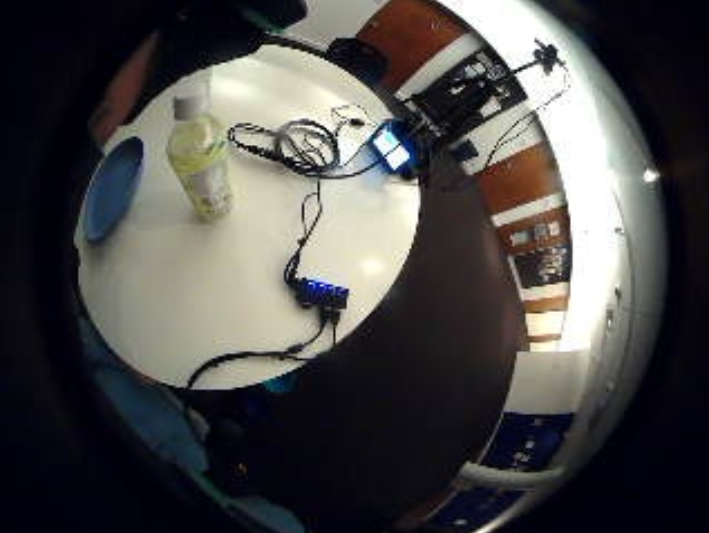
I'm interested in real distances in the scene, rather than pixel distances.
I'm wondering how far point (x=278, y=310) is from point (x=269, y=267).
roughly 72 mm
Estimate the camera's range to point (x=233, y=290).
roughly 231 mm
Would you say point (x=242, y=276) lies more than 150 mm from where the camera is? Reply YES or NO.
YES
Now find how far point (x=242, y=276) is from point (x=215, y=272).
roughly 45 mm
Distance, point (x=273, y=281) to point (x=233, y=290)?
roughly 67 mm
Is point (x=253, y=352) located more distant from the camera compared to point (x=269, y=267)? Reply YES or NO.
NO
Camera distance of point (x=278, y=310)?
roughly 261 mm
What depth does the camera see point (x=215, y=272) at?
roughly 220 mm
